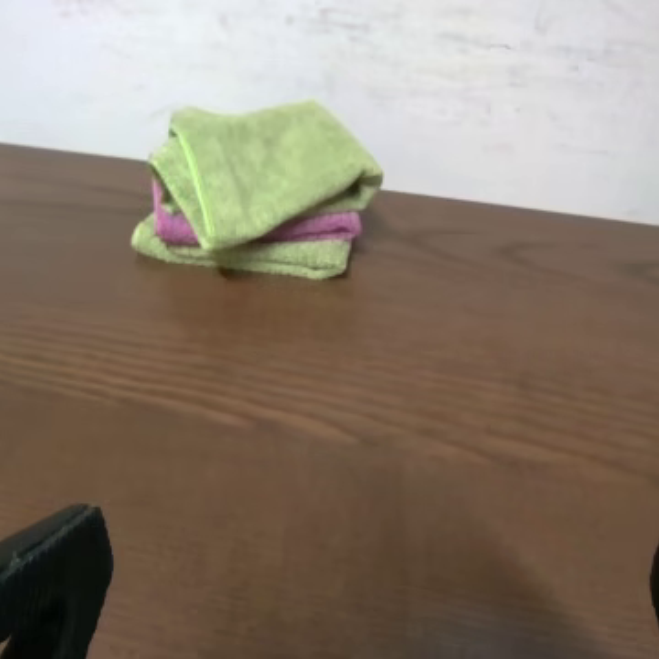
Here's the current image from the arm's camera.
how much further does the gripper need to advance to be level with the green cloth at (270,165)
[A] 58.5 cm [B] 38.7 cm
[B] 38.7 cm

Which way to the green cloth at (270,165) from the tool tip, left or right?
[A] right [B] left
[B] left

